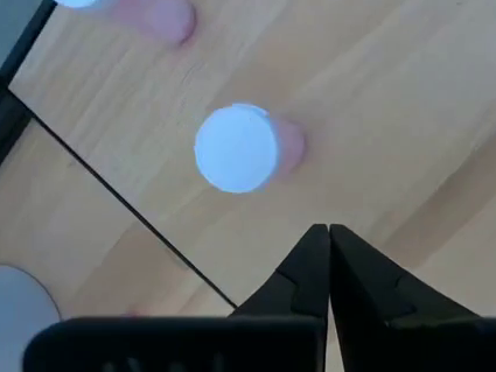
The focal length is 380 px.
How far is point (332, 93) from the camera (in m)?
0.167
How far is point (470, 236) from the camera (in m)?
0.204
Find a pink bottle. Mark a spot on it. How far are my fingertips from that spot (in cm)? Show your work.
Where the fingertips would meet: pixel (326, 247), depth ≈ 11.0 cm
Pink bottle: pixel (248, 141), depth ≈ 11.3 cm
Forward = object depth − fingertip depth = 11.3 − 11.0 = 0.3 cm
Right of the fingertips ≈ -2.3 cm
Down from the fingertips ≈ -3.1 cm
Distance = √(forward² + right² + down²) = √(0.3² + (-2.3)² + (-3.1)²) = 3.9 cm
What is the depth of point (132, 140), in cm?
19.0
